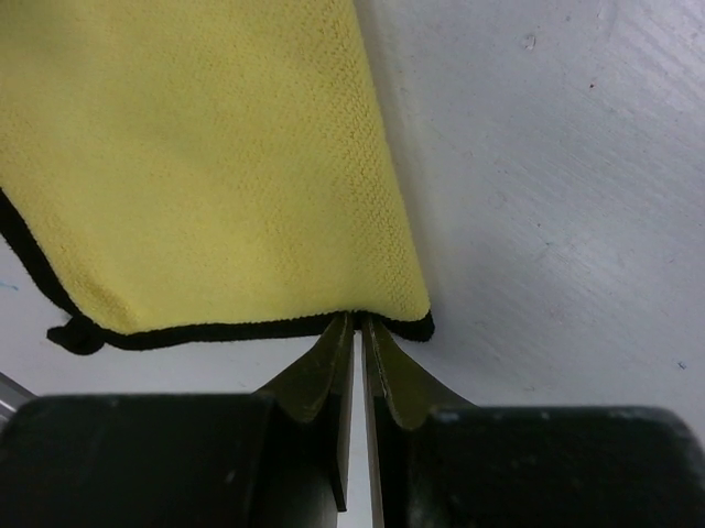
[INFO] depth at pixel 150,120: 13cm.
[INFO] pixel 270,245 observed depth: 14cm.
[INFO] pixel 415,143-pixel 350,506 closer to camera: Pixel 415,143.
